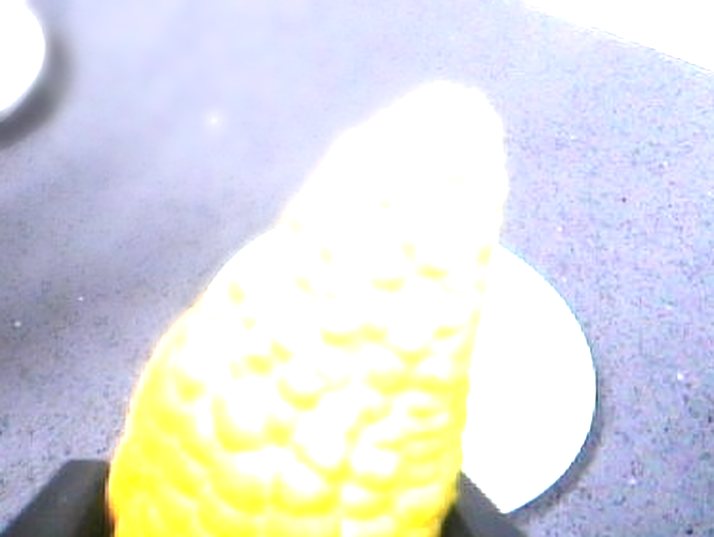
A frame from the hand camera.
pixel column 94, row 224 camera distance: 21.5 in
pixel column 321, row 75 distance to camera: 26.4 in
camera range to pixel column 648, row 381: 20.1 in
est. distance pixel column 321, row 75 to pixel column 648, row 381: 12.1 in
